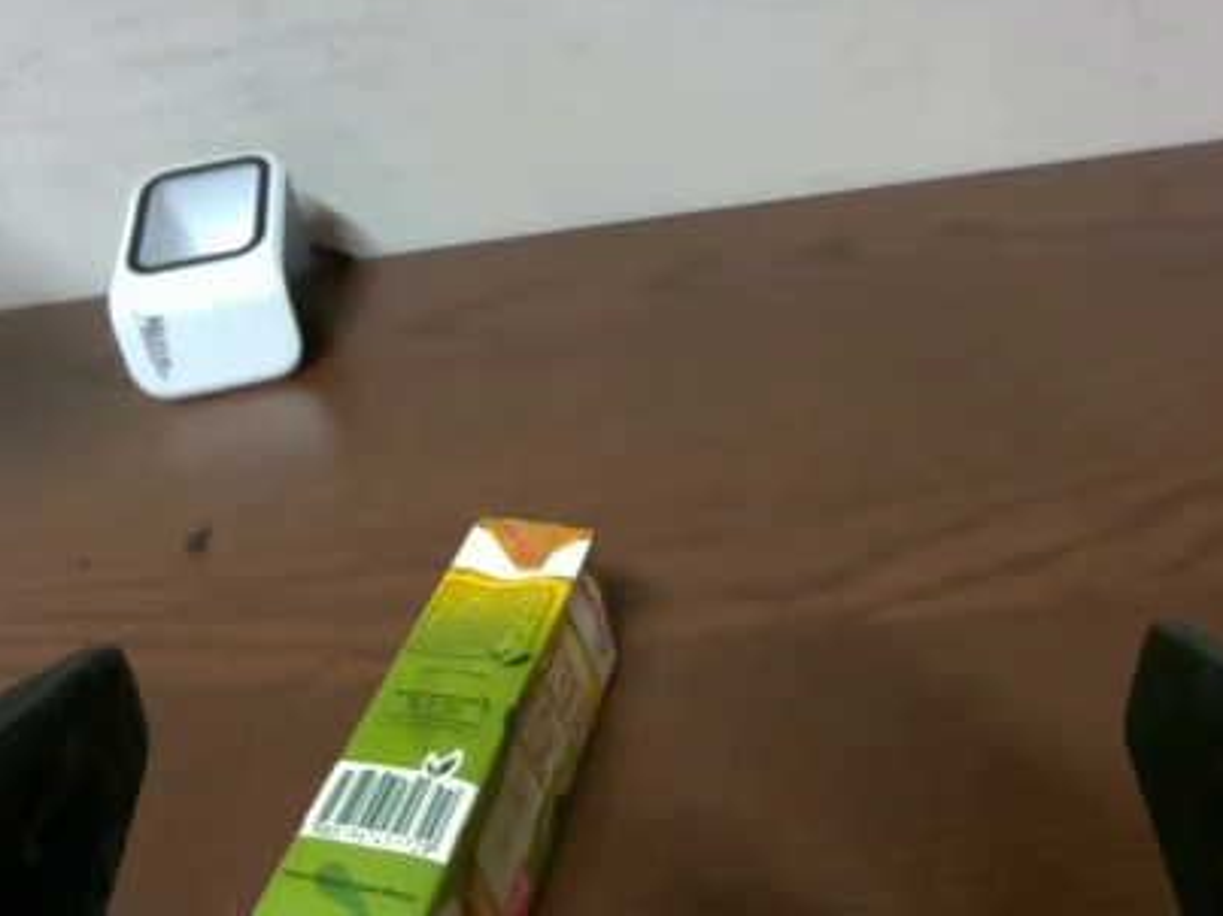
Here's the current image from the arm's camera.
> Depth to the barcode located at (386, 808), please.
21.8cm
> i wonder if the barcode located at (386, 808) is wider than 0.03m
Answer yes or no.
No
